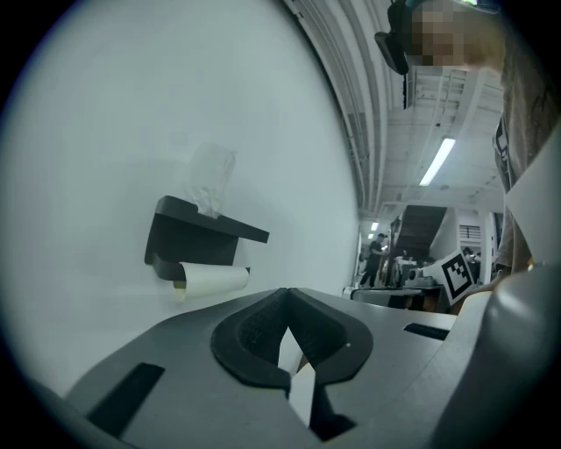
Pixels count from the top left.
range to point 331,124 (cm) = 91.9
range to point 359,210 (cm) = 351.1
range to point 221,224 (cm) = 15.6
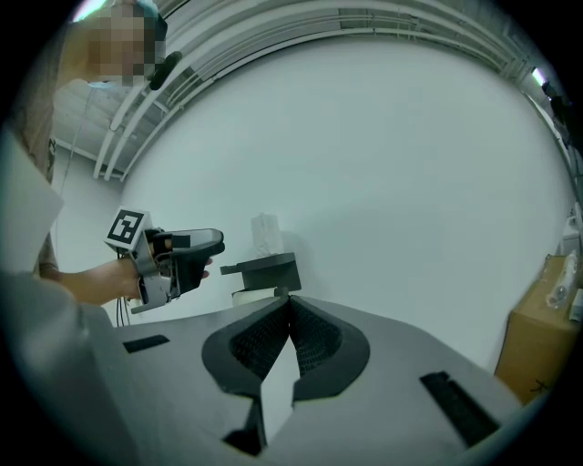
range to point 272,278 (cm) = 36.3
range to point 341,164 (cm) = 35.3
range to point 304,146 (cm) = 39.1
